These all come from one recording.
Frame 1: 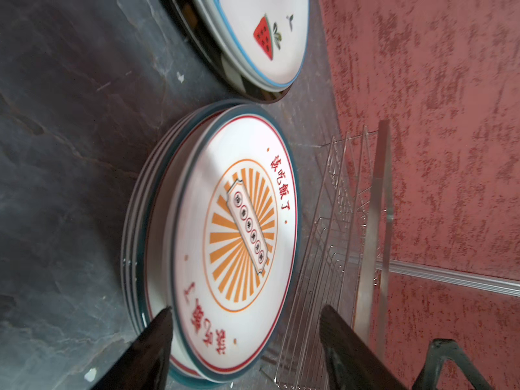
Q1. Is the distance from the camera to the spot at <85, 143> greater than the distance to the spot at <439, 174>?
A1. no

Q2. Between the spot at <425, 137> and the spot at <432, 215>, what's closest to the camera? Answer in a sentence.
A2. Pretty sure it's the spot at <425, 137>.

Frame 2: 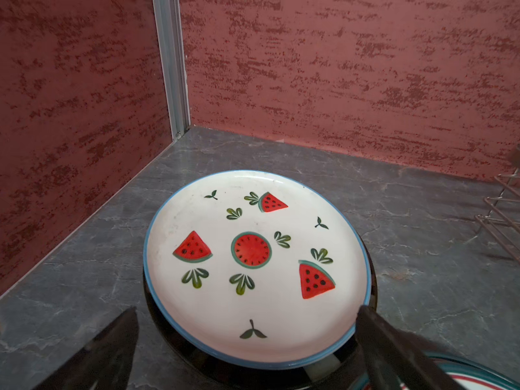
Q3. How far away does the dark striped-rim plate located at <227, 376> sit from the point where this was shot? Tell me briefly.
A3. Approximately 14.4 cm.

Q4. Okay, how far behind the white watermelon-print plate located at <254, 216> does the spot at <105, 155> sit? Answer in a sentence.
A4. The gap is 7.8 cm.

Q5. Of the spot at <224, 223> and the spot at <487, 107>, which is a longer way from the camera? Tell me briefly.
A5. the spot at <487, 107>

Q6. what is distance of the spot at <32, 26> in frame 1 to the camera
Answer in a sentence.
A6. It's about 9.1 cm away.

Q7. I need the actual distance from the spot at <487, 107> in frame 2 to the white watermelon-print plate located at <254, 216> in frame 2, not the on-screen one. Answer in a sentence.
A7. It comes to 43.3 cm.

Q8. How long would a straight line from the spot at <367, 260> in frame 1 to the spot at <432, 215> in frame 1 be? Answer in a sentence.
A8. I get 57.2 cm.

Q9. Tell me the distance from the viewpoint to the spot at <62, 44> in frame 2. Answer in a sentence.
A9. It's roughly 23.8 cm from the lens.

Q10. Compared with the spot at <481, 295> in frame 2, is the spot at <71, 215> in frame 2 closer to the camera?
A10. no

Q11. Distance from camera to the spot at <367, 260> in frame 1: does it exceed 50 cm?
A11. no

